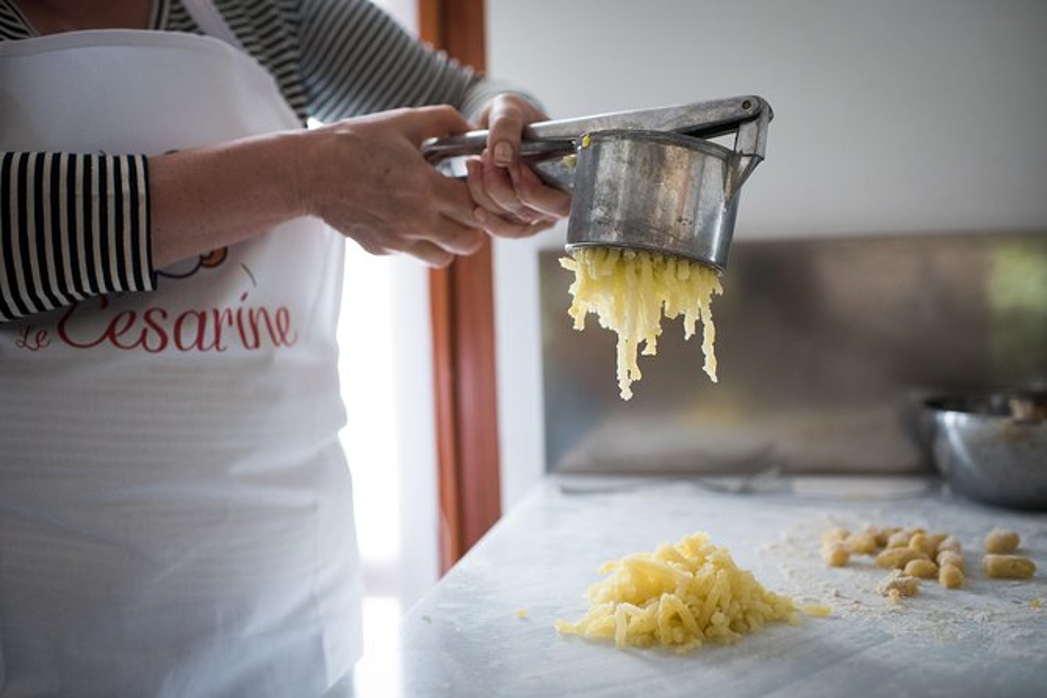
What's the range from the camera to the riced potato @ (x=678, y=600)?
about 711 mm
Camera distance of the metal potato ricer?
about 661 mm
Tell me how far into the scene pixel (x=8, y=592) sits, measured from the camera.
about 691 mm
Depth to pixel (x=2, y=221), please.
about 650 mm
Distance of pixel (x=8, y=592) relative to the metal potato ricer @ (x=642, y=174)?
about 427 mm
